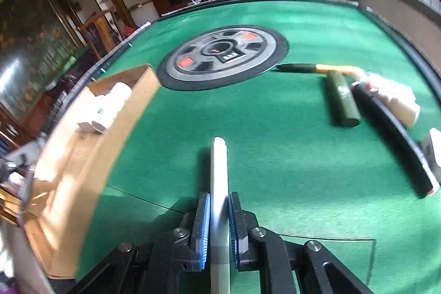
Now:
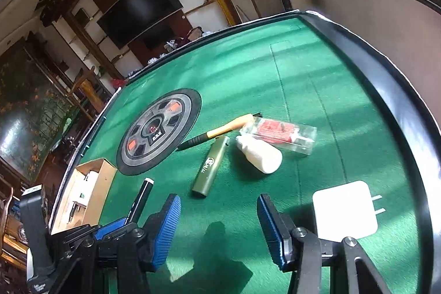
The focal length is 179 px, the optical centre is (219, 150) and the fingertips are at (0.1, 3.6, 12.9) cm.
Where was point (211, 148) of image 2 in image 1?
[332, 79]
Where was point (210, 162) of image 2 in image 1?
[343, 91]
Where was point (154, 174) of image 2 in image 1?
[238, 91]
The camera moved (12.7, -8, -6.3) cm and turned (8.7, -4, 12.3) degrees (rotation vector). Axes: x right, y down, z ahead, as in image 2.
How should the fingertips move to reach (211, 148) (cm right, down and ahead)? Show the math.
Match in image 1: (332, 79)
Lens distortion: too large to triangulate
Depth ~ 22.2 cm
Right of the camera = (x - centre x) * depth / focal length = (211 - 219) * 22.2 / 179 = -1.0 cm
Down from the camera = (y - centre y) * depth / focal length = (148 - 150) * 22.2 / 179 = -0.2 cm
Offset = (right, down, depth) - fingertips = (-1.0, -0.2, 22.2) - (0.1, 3.6, 12.9) = (-1.1, -3.8, 9.3) cm
Between the fingers? no
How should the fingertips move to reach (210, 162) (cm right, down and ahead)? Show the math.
Match in image 1: (343, 91)
Lens distortion: too large to triangulate
Depth ~ 20.9 cm
Right of the camera = (x - centre x) * depth / focal length = (210 - 219) * 20.9 / 179 = -1.1 cm
Down from the camera = (y - centre y) * depth / focal length = (162 - 150) * 20.9 / 179 = 1.4 cm
Offset = (right, down, depth) - fingertips = (-1.1, 1.4, 20.9) - (0.1, 3.6, 12.9) = (-1.2, -2.2, 8.0) cm
Between the fingers? no
